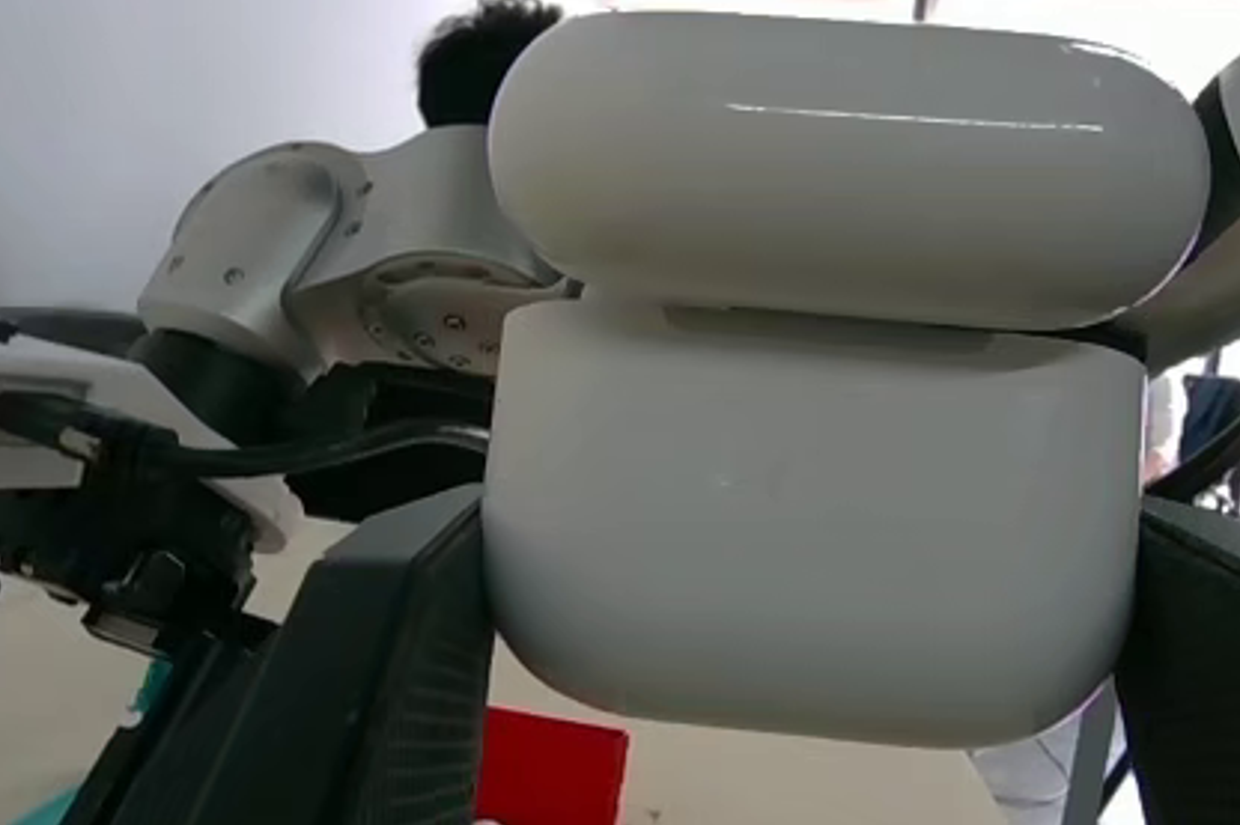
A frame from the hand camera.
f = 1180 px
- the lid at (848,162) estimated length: 0.050 metres.
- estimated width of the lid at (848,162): 0.020 metres.
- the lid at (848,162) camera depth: 0.078 metres.
